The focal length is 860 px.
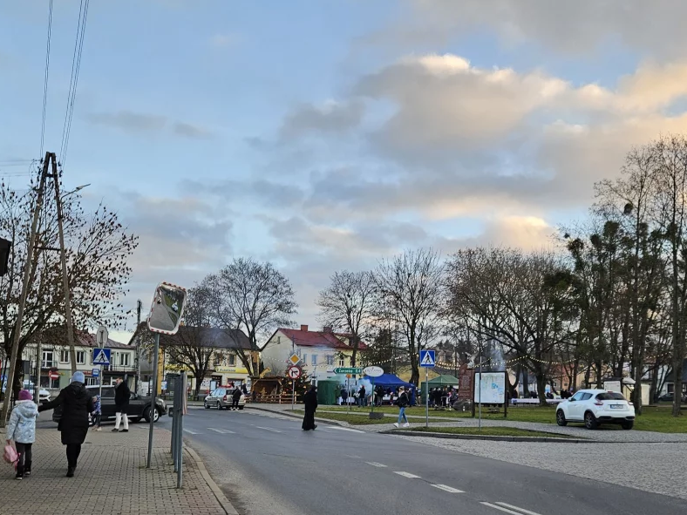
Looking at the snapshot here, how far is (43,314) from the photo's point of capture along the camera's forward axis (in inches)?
1215

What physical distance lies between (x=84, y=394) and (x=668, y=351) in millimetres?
39544

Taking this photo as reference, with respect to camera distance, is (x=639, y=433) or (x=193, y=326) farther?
(x=193, y=326)

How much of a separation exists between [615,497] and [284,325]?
68.2 meters

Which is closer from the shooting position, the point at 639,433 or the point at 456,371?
the point at 639,433

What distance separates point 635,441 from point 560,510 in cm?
1658

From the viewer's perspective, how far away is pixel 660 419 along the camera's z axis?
3974 cm

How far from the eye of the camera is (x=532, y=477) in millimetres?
15523

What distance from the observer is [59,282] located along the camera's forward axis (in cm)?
3123

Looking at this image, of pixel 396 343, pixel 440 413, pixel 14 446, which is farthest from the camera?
pixel 396 343

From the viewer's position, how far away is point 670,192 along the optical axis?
4612 centimetres

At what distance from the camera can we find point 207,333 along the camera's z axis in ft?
263

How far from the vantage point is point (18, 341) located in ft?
92.0

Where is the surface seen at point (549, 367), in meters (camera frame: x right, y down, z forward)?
(14.23, 7.58, 59.02)

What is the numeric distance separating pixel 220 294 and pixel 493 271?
29897mm

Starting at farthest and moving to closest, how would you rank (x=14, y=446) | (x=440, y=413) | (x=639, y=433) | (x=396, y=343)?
1. (x=396, y=343)
2. (x=440, y=413)
3. (x=639, y=433)
4. (x=14, y=446)

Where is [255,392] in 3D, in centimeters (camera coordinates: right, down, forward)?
(-645, 990, 6374)

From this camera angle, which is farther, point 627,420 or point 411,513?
point 627,420

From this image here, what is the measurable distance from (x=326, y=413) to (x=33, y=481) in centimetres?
2859

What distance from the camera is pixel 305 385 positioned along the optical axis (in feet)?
192

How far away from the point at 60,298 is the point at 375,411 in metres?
16.5

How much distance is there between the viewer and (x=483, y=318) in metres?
57.9

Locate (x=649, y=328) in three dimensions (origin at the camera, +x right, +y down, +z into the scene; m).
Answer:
(16.76, 3.87, 46.50)
